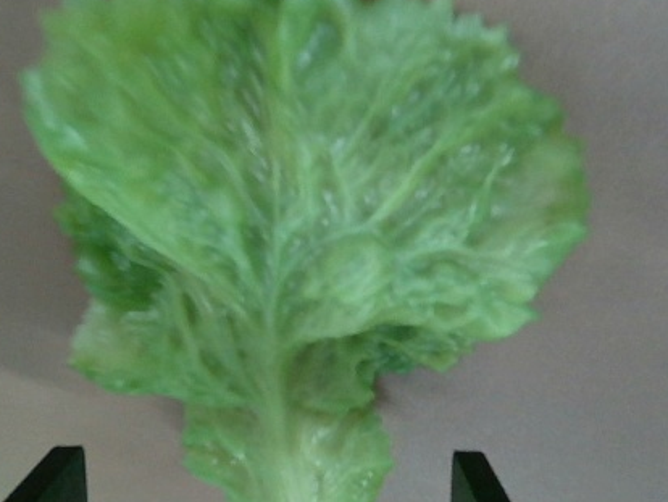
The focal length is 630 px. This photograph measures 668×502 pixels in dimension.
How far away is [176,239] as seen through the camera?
131mm

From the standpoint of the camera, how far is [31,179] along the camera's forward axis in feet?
0.499

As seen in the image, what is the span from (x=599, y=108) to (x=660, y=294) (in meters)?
0.054

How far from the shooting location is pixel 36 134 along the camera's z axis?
0.114 m

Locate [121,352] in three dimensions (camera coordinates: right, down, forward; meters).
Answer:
(-0.055, 0.026, 0.162)

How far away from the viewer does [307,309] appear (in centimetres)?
13.9

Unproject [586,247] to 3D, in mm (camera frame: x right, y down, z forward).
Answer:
(61, -1, 152)

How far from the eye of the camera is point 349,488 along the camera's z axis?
6.93 inches

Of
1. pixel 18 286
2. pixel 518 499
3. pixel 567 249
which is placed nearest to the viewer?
pixel 567 249

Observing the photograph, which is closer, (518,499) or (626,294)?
(626,294)

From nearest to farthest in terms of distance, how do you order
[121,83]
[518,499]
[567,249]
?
[121,83]
[567,249]
[518,499]

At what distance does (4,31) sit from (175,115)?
0.047 meters

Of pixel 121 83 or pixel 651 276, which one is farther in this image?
pixel 651 276

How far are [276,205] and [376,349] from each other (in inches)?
1.93

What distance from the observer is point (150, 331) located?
0.525 ft

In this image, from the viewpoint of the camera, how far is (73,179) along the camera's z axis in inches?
4.64

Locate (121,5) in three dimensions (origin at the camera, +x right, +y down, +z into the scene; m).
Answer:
(-0.040, -0.047, 0.116)

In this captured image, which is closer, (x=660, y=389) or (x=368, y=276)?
(x=368, y=276)

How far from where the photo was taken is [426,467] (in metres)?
0.201

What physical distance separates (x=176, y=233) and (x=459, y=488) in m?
0.084

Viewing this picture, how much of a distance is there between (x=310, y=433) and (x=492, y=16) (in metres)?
0.107

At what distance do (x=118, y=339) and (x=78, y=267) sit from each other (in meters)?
0.022

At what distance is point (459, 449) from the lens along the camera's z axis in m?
0.195
